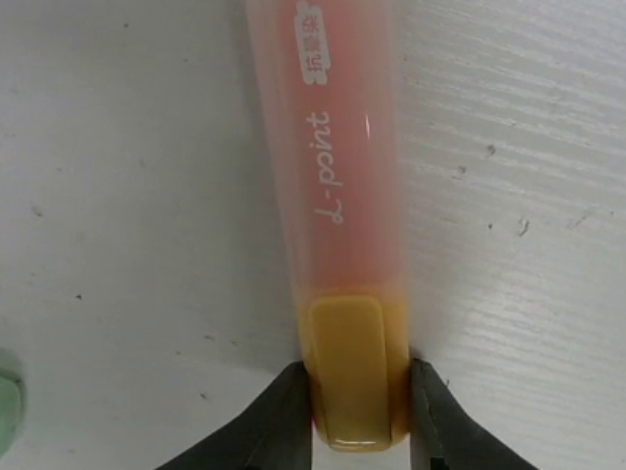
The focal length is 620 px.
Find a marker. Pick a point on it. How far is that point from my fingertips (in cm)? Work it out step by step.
Where the fingertips would meet: at (362, 375), depth ≈ 14.9 cm
Marker: at (346, 198), depth ≈ 12.0 cm
Ahead = object depth − fingertip depth = 12.0 − 14.9 = -2.9 cm
Right of the fingertips ≈ -0.2 cm
Down from the fingertips ≈ -3.8 cm
Distance = √(ahead² + right² + down²) = √((-2.9)² + (-0.2)² + (-3.8)²) = 4.8 cm
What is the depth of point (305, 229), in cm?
12.4
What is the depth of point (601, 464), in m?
0.174
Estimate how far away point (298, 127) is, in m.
0.115
